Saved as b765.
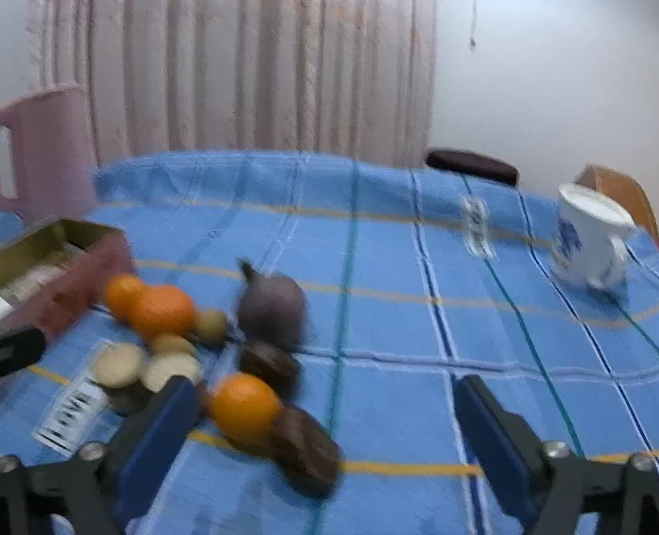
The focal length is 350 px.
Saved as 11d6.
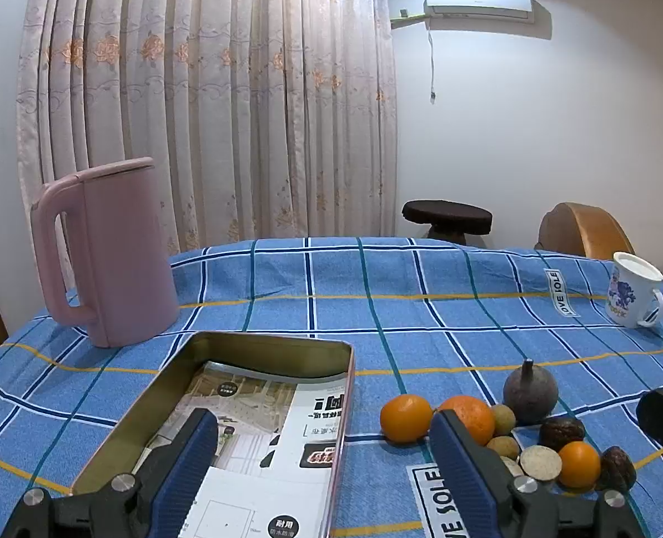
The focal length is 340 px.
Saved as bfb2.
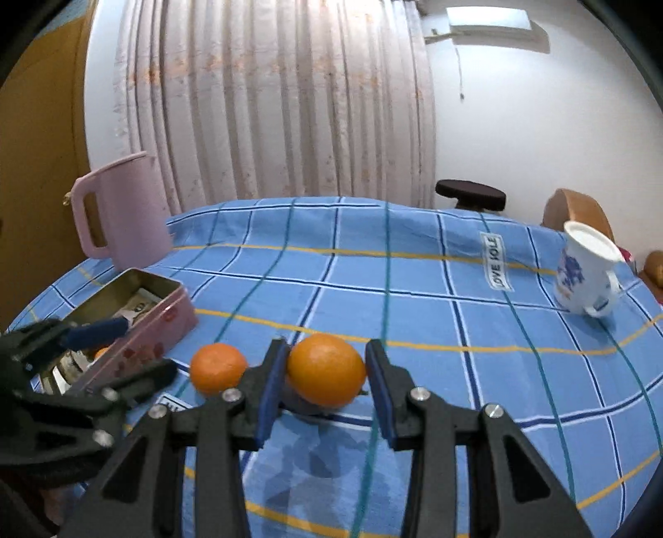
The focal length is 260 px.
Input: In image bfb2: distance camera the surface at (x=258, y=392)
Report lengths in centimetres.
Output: 8 cm
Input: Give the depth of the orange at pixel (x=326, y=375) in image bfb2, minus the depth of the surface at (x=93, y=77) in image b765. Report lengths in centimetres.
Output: -67 cm
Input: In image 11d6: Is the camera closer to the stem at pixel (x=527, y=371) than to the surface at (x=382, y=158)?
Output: yes
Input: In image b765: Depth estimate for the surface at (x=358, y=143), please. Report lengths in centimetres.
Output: 195 cm
